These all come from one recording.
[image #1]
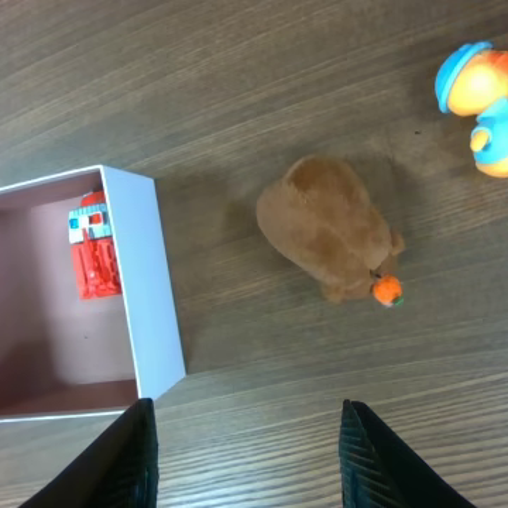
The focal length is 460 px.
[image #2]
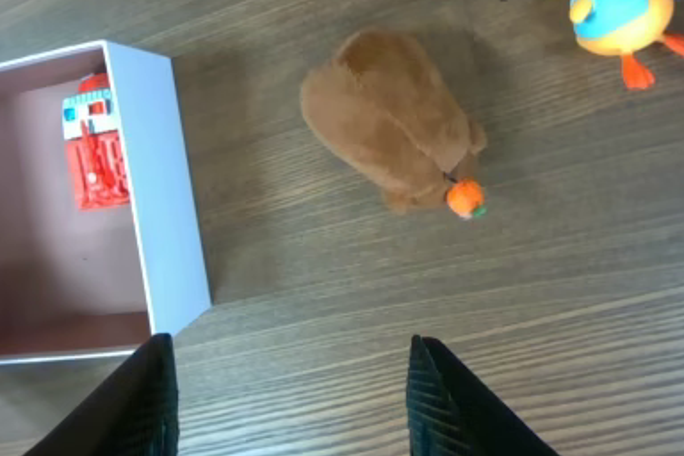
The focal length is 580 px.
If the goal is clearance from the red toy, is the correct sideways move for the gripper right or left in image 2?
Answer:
right
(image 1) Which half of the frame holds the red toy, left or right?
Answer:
left
